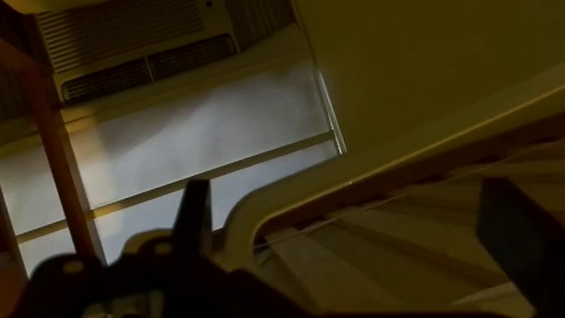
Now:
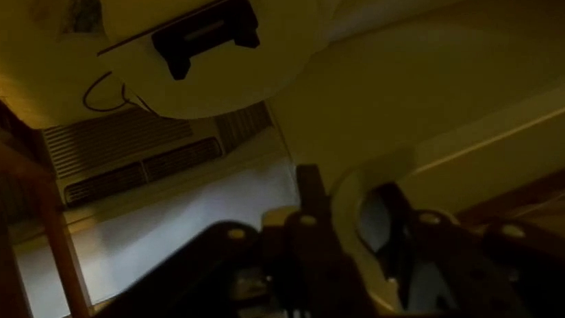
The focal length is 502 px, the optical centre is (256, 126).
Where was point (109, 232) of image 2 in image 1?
[110, 133]
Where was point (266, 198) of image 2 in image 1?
[284, 106]
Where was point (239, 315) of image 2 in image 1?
on the gripper
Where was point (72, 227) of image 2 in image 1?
[69, 127]
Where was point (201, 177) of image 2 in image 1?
[212, 77]
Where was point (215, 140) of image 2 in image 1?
[229, 37]
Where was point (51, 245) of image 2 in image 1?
[45, 146]
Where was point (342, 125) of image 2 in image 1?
[379, 24]
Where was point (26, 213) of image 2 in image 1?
[19, 108]
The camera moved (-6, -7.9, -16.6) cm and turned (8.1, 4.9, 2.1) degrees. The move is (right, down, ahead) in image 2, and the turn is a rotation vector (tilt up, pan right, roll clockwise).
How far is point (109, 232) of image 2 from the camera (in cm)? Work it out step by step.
In image 1: (110, 133)
Lens distortion: small
Corrected for the turn = (110, 133) rotated by (-8.1, -4.9, -2.1) degrees = (62, 212)
Parallax in x = 62 − 109 = -47 px
Pixels from centre = 62 − 256 = -194 px
Depth = (focal length × move right − pixels from centre × move ahead) / parallax = (502 × (-6) − (-194) × (-16.6)) / (-47) = (-3012 − 3220.4) / (-47) = -6232.4 / (-47) = 132.6 cm
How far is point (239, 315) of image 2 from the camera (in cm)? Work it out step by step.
In image 1: it moves with the camera, so can't triangulate
Depth ≈ 12.0 cm
